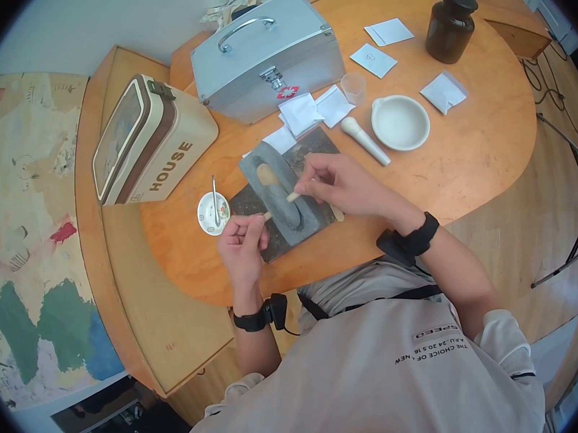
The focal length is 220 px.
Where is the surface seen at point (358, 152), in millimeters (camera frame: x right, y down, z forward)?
(124, -116, 372)

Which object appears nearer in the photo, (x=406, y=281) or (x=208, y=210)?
(x=406, y=281)

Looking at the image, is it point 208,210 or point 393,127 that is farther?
point 208,210

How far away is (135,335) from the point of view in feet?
1.79

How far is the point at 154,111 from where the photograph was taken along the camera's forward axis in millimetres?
297

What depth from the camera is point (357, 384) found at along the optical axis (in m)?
0.18

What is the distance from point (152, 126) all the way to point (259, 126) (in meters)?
0.22

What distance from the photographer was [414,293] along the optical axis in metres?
0.37

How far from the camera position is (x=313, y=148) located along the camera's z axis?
0.36 meters

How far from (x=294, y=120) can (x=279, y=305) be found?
34.2 centimetres

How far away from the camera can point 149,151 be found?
1.159 ft

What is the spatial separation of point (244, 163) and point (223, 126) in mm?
187

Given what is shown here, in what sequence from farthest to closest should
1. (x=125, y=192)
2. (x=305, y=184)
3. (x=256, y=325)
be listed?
(x=125, y=192) > (x=256, y=325) > (x=305, y=184)

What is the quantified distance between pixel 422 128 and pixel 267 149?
25.8 centimetres

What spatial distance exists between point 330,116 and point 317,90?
2.70 inches

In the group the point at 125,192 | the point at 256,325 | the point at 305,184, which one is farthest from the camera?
the point at 125,192

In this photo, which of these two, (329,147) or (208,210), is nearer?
(329,147)

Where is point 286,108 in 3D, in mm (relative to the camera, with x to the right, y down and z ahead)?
(-5, -211, 397)

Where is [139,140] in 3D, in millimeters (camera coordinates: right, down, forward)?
(-266, -137, 314)

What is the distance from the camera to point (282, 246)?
403 mm

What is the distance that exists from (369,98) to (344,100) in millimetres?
48

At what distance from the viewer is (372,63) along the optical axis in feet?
1.11

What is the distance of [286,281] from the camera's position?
455mm
